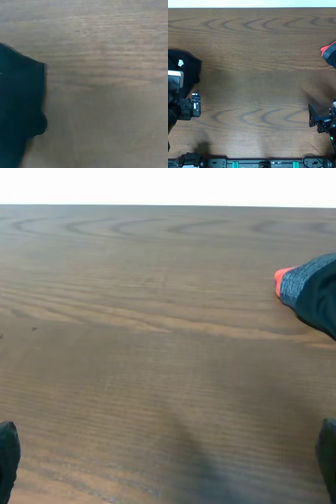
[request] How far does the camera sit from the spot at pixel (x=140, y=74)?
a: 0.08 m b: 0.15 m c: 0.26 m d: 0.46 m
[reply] d
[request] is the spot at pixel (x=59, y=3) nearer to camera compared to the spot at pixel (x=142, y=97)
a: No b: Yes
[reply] a
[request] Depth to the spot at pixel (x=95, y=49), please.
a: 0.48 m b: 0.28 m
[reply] a
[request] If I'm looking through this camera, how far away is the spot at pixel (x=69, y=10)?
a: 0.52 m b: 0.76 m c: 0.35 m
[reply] a
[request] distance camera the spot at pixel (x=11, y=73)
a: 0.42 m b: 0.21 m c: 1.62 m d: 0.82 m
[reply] a
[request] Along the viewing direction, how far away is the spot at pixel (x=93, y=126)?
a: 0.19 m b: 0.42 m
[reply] b
